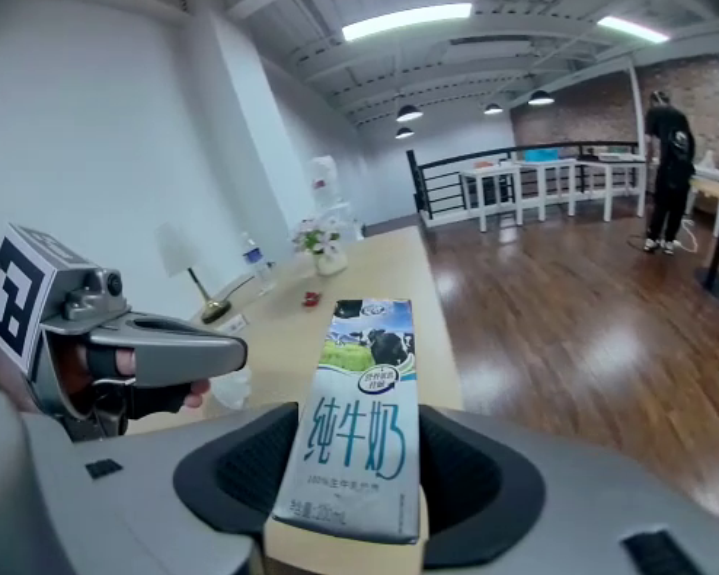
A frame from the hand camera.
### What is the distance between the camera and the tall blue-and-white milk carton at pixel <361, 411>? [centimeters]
~9.1 centimeters

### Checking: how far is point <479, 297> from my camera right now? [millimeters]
~1525 millimeters

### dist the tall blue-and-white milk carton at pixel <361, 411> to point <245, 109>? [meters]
~1.622 meters

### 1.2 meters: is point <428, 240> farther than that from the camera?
yes

